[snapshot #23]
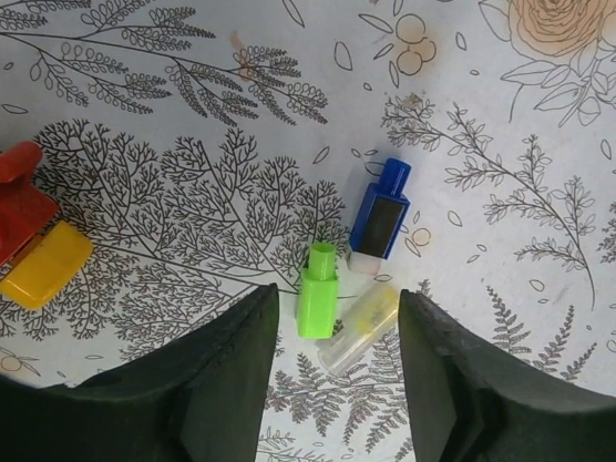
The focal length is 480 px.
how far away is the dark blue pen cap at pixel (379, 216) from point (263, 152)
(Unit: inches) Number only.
1.7

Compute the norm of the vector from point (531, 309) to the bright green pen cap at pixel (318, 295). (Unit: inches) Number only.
3.8

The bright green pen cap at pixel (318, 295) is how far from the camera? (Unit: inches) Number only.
6.6

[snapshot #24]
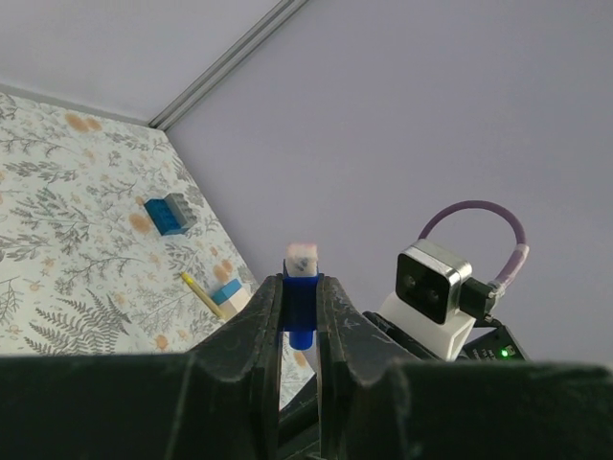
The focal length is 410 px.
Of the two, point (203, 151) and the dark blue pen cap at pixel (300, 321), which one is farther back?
point (203, 151)

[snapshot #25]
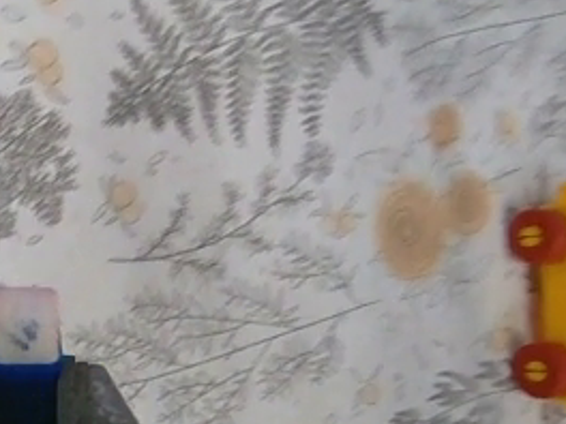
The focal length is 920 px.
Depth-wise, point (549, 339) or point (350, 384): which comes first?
point (350, 384)

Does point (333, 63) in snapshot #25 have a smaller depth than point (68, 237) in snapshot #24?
Yes

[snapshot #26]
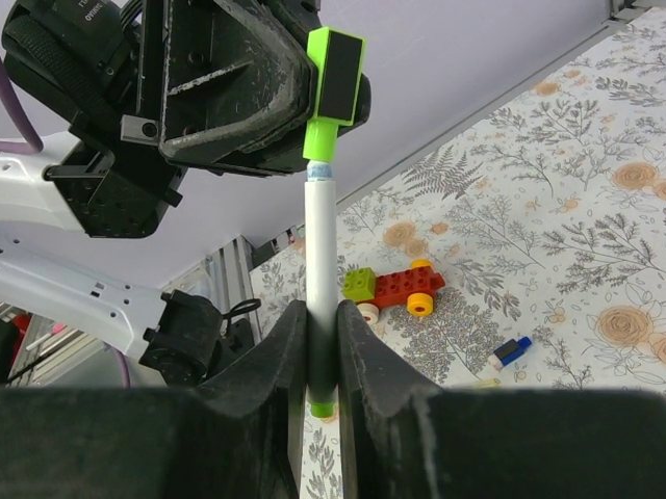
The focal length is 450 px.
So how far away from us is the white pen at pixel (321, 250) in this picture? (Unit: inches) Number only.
4.9

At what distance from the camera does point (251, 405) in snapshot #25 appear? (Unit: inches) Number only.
14.9

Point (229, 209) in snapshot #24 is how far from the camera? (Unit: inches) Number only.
36.3

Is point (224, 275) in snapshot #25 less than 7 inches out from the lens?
No

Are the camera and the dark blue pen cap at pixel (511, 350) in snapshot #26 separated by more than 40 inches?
No

